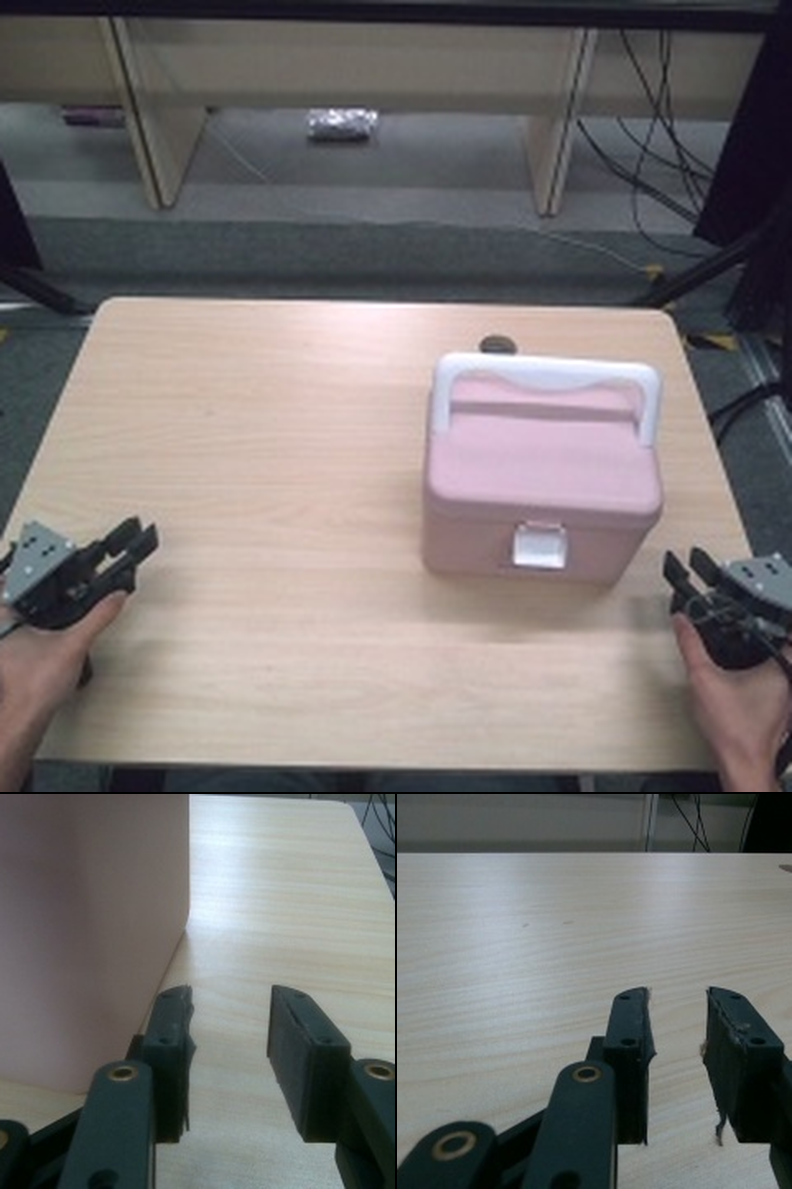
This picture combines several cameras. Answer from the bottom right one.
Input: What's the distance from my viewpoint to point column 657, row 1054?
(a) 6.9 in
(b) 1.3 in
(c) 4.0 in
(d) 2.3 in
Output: a
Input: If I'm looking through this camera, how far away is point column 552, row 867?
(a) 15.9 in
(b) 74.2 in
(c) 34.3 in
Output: a
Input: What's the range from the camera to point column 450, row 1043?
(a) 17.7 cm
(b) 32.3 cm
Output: a
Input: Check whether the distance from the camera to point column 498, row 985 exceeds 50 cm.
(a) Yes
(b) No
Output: b
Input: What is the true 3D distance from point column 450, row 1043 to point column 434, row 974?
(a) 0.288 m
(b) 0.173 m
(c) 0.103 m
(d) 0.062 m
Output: d
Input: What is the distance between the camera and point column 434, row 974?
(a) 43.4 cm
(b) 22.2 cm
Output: b
